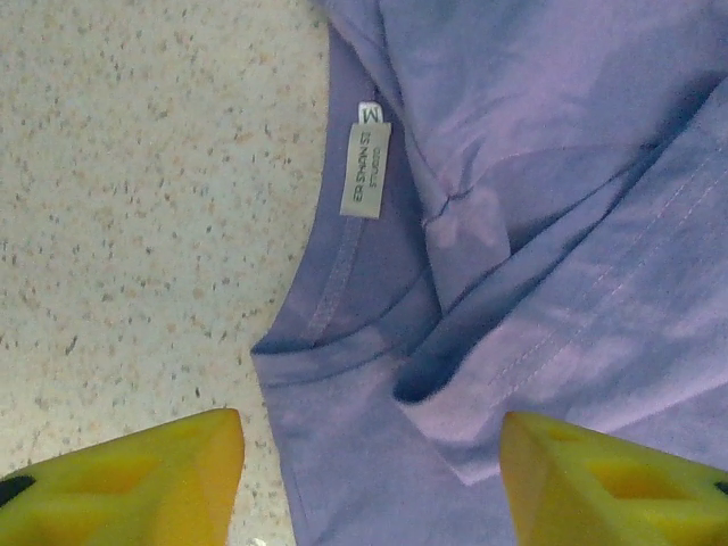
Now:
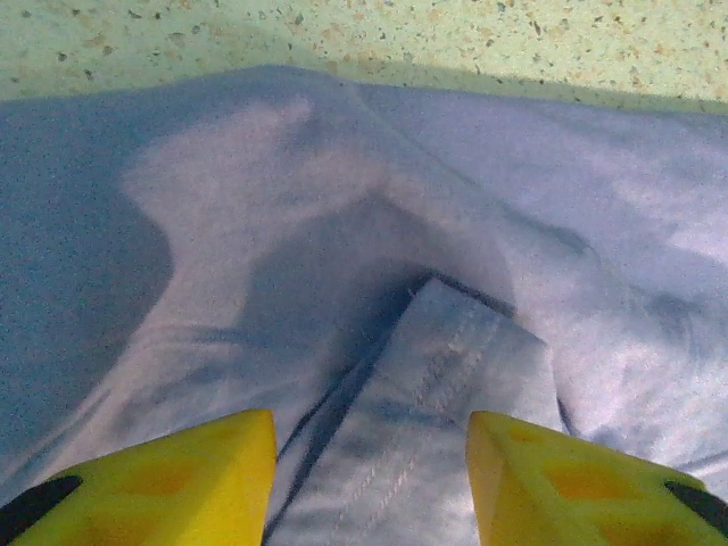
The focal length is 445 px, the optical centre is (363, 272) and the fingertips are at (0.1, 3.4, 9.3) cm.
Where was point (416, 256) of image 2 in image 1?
[723, 63]
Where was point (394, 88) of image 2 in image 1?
out of view
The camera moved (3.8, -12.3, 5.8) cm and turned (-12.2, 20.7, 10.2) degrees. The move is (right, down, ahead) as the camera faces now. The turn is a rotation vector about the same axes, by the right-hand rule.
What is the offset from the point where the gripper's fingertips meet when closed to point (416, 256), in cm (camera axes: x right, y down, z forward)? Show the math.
Match in image 1: (723, 63)
Lens distortion: small
Without the rotation = (723, 63) rotated by (12.2, -20.7, -10.2) degrees = (494, -59)
Disparity in y = -59 - 256 = -315 px
Pixels from centre = -59 - 272 = -331 px
Depth = (focal length * move down - pixels from centre * move ahead) / disparity = (445 * (-12.3) - (-331) * 5.8) / (-315) = (-5473.5 - (-1919.8)) / (-315) = -3553.7 / (-315) = 11.3 cm
Right of the camera = (x - centre x) * depth / focal length = (416 - 363) * 11.3 / 445 = 1.3 cm
Down from the camera = (y - centre y) * depth / focal length = (256 - 272) * 11.3 / 445 = -0.4 cm
Offset = (right, down, depth) - fingertips = (1.3, -0.4, 11.3) - (0.1, 3.4, 9.3) = (1.2, -3.8, 2.0) cm
Between the fingers? no
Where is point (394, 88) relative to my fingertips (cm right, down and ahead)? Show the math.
Match in image 1: out of view, so can't triangulate
Estimated depth: about 12.4 cm
Right of the camera = (x - centre x) * depth / focal length = (394 - 363) * 12.4 / 445 = 0.9 cm
Down from the camera = (y - centre y) * depth / focal length = (88 - 272) * 12.4 / 445 = -5.1 cm
Offset = (right, down, depth) - fingertips = (0.9, -5.1, 12.4) - (0.1, 3.4, 9.3) = (0.8, -8.5, 3.1) cm
Between the fingers? no
